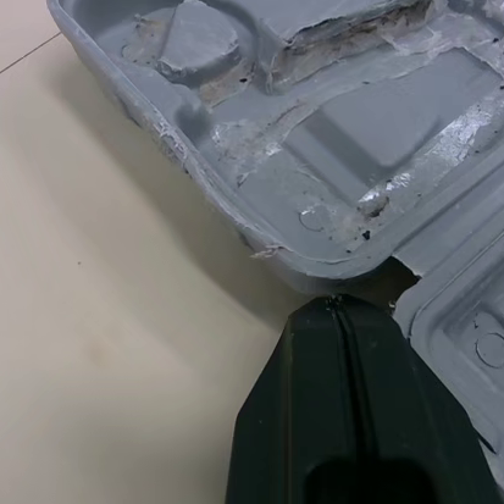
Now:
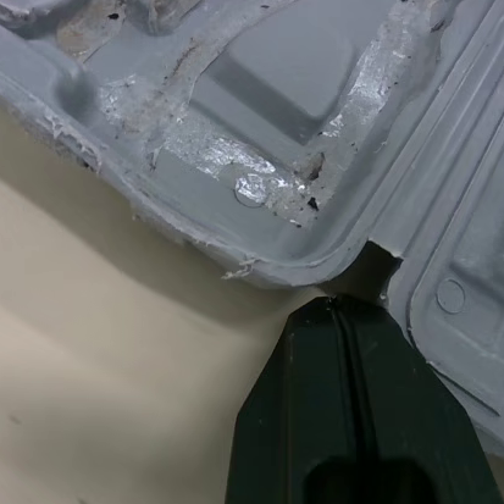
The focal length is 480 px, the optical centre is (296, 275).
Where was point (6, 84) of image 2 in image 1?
moved
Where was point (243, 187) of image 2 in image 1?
moved
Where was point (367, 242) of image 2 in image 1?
moved
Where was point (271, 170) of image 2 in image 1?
moved
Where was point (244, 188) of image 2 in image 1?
moved
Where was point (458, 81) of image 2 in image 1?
moved
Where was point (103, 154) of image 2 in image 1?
moved
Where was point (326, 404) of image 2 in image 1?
on the gripper
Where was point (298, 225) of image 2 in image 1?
moved
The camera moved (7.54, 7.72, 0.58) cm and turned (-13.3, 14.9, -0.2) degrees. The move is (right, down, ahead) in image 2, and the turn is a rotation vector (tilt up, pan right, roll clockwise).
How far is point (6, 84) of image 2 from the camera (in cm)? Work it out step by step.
Same point in image 1: it moved, so can't triangulate
Depth ≈ 7.5 cm
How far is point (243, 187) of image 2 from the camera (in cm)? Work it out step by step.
Same point in image 1: it moved, so can't triangulate
Depth ≈ 9.7 cm
